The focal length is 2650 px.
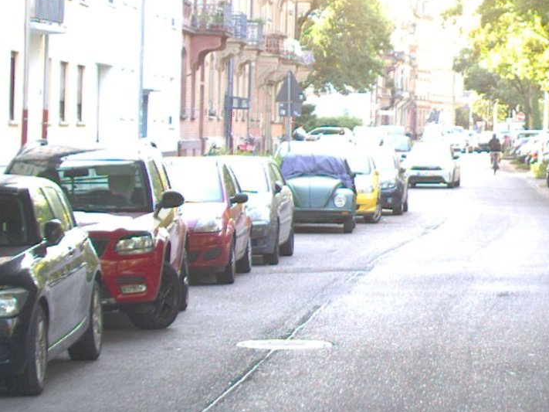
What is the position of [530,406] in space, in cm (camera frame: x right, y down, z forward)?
(165, 128, 1699)

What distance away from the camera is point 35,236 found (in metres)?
20.1

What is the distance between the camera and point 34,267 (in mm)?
17611

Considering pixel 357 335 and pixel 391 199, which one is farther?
pixel 391 199

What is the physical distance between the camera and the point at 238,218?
30447mm

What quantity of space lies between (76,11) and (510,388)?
35461mm

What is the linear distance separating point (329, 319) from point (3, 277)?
25.9ft

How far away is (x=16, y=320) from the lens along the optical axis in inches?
675

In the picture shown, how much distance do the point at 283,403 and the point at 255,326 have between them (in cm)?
658

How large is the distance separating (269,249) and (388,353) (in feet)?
38.7

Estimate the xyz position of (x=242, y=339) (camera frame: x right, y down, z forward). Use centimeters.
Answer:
(-27, 112, 2242)

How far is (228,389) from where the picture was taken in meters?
18.2

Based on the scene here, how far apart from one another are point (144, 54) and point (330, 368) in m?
47.8

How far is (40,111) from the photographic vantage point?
50.8 m

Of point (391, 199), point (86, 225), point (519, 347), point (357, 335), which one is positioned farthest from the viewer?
point (391, 199)

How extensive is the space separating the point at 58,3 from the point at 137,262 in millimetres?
29286

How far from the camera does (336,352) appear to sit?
21252mm

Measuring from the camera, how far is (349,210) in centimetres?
4682

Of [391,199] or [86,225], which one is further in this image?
[391,199]

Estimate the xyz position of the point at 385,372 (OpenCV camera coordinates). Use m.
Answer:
(0.82, 1.22, 19.41)

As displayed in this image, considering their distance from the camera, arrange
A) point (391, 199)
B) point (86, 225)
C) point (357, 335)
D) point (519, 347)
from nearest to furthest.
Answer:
point (86, 225)
point (519, 347)
point (357, 335)
point (391, 199)

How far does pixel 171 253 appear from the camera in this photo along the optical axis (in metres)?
23.0
